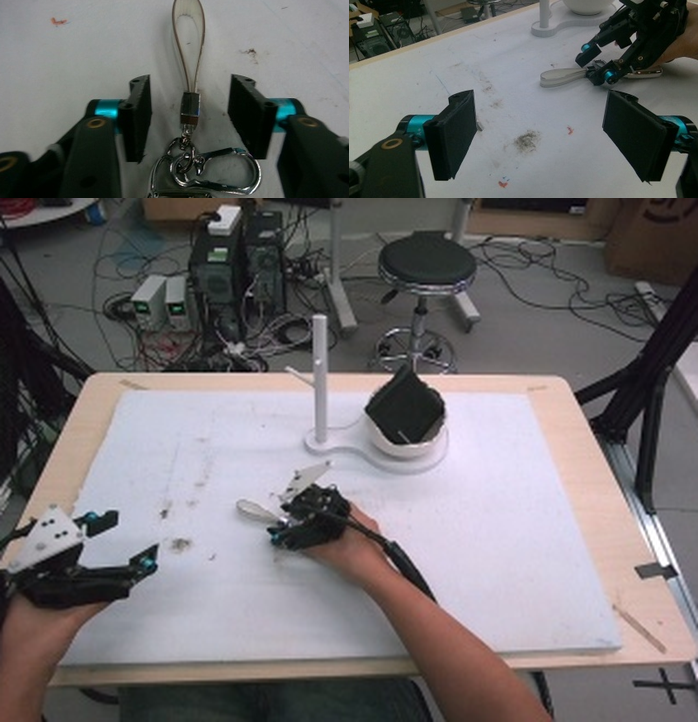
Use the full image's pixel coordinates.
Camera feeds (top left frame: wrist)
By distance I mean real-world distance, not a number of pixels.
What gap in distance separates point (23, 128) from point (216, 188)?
0.104m

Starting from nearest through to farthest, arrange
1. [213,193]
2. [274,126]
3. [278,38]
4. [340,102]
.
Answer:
[274,126] < [213,193] < [340,102] < [278,38]

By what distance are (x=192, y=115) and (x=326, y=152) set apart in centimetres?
5.0

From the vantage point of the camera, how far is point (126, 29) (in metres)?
0.134

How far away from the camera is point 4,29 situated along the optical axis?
129 millimetres

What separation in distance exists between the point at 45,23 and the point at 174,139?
0.400ft

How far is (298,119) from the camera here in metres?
0.062

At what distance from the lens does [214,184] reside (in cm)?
8.9

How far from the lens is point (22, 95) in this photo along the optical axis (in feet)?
0.356

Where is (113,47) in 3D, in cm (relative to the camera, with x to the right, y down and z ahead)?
(-4.1, -3.4, 12.6)

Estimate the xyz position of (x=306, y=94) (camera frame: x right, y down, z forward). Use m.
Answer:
(0.082, -0.003, 0.117)

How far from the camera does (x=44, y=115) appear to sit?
0.104 metres

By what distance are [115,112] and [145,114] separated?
1.6 cm

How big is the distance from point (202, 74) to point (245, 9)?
7.2 cm

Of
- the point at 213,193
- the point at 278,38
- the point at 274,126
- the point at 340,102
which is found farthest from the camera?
the point at 278,38

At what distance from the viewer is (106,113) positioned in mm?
70

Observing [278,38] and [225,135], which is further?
[278,38]

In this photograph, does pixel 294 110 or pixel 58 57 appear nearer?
pixel 294 110

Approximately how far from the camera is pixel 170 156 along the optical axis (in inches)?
3.78

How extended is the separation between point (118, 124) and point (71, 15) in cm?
11.3

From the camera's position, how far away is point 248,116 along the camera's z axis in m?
0.073

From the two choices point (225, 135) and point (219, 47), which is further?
point (219, 47)

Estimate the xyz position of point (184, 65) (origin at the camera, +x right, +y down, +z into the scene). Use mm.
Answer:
(6, -21, 121)
